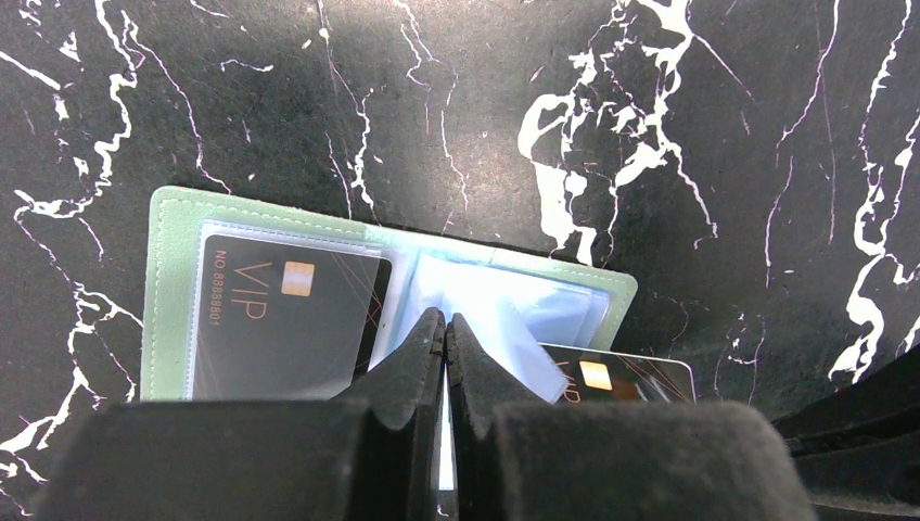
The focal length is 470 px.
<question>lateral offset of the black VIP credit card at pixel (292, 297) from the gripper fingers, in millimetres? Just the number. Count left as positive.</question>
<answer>48</answer>
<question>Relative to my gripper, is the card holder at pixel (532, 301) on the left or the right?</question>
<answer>right</answer>
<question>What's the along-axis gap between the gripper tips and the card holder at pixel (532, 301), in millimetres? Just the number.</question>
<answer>14</answer>
